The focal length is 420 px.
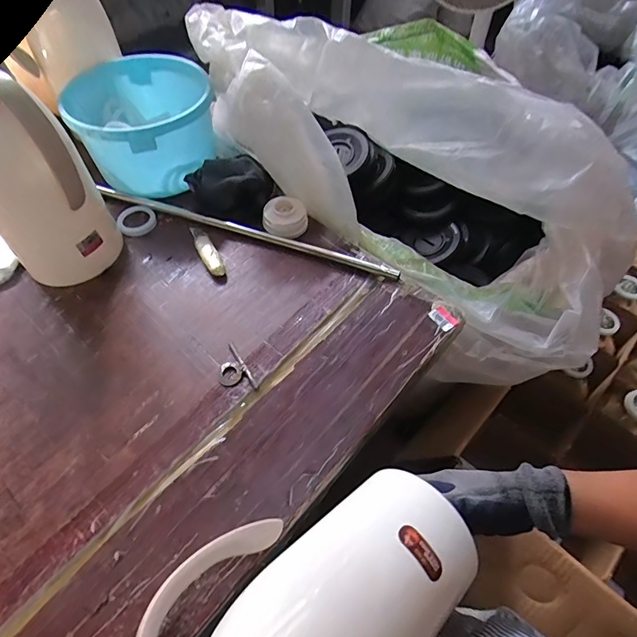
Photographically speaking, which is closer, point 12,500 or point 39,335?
point 12,500

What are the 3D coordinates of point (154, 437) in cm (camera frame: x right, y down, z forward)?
(-18.4, 13.4, 47.7)

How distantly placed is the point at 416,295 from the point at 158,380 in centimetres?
36.8

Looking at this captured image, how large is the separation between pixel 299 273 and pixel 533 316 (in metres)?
0.359

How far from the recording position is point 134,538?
0.419 meters

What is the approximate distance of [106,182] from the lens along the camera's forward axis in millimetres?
713

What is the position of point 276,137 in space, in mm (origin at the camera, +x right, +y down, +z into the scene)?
(-62, -266, 624)

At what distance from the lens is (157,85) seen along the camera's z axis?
760 millimetres

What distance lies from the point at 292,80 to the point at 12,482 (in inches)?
28.31

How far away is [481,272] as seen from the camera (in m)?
0.937

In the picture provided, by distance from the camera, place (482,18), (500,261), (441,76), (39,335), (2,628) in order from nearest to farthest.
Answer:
(2,628) < (39,335) < (441,76) < (500,261) < (482,18)

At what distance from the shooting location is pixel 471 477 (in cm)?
45.2

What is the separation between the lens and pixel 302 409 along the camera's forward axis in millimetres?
500

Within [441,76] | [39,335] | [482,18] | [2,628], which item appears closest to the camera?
[2,628]

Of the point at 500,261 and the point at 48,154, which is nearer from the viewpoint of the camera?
the point at 48,154

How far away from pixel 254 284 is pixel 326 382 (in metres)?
0.182

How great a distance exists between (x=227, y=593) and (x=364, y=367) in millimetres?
281

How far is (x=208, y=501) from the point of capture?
438 mm

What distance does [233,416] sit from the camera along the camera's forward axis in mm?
491

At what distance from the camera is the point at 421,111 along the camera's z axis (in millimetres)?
774

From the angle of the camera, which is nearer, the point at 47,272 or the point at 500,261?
the point at 47,272

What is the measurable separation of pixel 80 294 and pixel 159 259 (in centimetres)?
11.7

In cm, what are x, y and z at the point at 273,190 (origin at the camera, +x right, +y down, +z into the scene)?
(-7.3, -20.9, 69.0)
